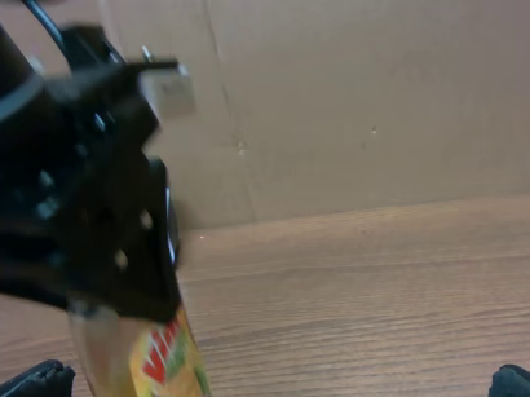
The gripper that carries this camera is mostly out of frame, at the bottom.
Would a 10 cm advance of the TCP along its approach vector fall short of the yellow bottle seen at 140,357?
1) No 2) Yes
1
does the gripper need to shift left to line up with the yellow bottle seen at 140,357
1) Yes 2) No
1
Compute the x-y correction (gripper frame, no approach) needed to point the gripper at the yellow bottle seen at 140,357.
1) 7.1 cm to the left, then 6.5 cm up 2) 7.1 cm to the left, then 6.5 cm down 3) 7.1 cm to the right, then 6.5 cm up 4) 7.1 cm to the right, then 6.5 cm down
2
